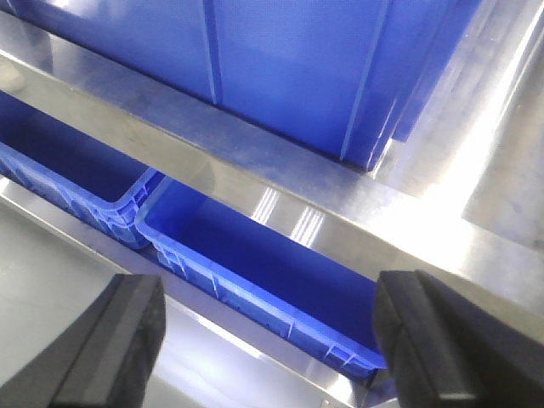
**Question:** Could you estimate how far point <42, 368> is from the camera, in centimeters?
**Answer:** about 8 cm

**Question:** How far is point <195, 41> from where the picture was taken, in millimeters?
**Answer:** about 272 mm

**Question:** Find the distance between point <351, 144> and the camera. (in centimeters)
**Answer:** about 27 cm

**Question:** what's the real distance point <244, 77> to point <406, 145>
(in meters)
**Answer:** about 0.13 m

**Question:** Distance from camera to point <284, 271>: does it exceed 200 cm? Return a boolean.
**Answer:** false

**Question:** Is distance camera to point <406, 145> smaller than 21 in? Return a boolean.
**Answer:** true

